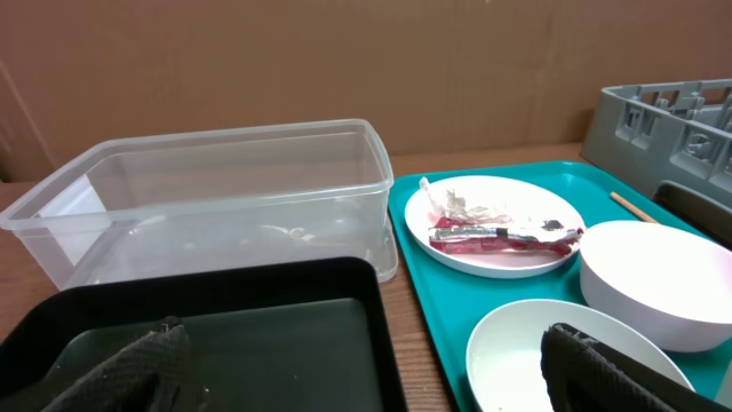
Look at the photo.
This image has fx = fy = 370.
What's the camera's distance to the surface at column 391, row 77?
56.2 centimeters
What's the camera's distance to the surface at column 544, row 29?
54.6 centimeters
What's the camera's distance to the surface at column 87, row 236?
29.0 centimeters
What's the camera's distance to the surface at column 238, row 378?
27.1 centimeters
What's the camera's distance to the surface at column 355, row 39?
53.1 centimeters
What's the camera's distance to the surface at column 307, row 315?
32.0 centimeters
